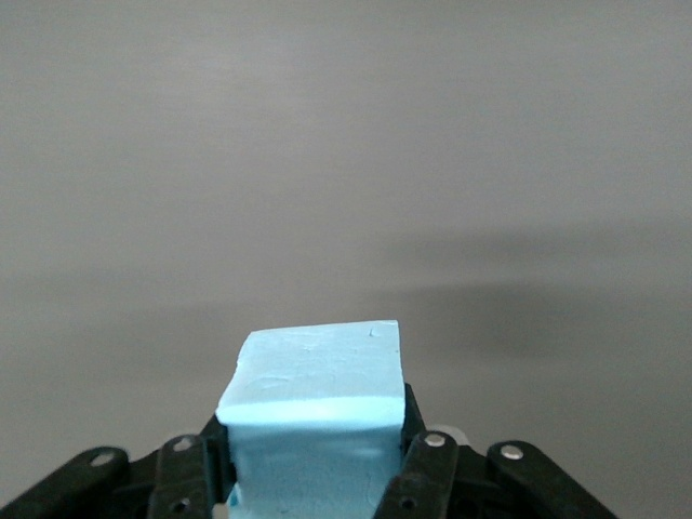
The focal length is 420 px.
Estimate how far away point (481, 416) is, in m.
0.427
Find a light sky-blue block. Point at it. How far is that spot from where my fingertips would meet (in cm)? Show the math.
Where the fingertips would meet: at (323, 422), depth ≈ 16.4 cm
Light sky-blue block: at (310, 406), depth ≈ 12.3 cm
Ahead = object depth - fingertip depth = 12.3 - 16.4 = -4.1 cm
Right of the fingertips ≈ -0.1 cm
Down from the fingertips ≈ -2.1 cm
Straight-line distance = √(ahead² + right² + down²) = √((-4.1)² + (-0.1)² + (-2.1)²) = 4.6 cm
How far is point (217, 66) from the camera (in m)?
0.358
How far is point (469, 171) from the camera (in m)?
0.366
